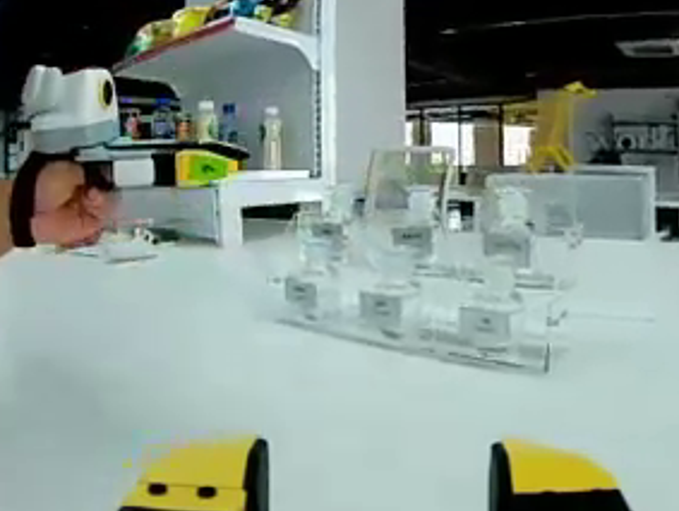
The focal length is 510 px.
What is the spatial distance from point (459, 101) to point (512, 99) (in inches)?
22.36

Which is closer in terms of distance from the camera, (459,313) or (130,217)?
(459,313)

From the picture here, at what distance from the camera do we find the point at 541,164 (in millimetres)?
2560

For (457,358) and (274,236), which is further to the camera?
(274,236)

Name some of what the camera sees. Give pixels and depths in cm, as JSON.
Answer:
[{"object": "rack", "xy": [425, 305], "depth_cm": 48.6}]

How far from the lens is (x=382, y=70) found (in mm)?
3596

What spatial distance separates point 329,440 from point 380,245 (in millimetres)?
267

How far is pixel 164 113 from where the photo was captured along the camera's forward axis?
1.30 metres

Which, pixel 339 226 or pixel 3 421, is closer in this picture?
pixel 3 421

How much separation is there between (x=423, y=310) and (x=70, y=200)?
340 mm

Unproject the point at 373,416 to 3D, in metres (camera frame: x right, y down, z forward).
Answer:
(0.023, 0.119, 0.359)

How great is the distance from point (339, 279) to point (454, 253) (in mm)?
134

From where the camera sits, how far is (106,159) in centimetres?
36.4

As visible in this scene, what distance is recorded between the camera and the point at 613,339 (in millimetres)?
463

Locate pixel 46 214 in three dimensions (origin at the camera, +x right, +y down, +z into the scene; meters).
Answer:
(-0.250, -0.028, 0.379)

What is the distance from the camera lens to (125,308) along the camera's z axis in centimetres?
64.0

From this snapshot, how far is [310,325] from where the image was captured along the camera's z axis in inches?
22.06

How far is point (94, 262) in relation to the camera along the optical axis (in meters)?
0.95
